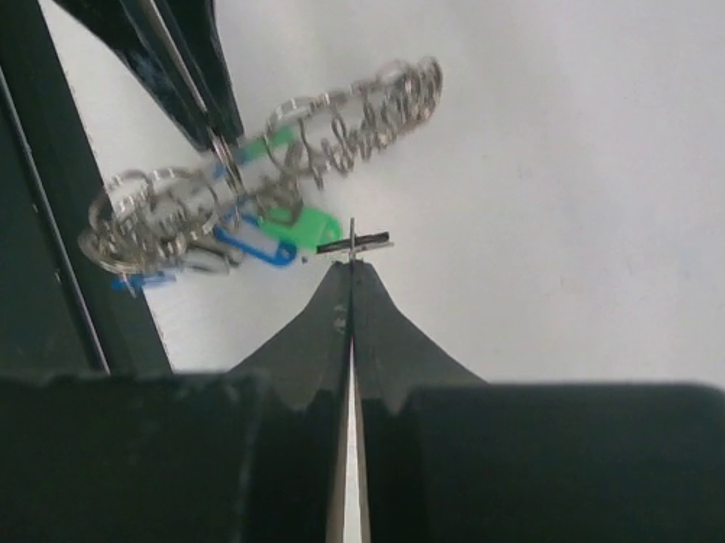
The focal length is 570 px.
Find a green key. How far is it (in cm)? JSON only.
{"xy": [314, 229], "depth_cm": 32.0}
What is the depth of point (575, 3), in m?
0.35
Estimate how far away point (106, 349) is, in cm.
30.8
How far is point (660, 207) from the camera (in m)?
0.34
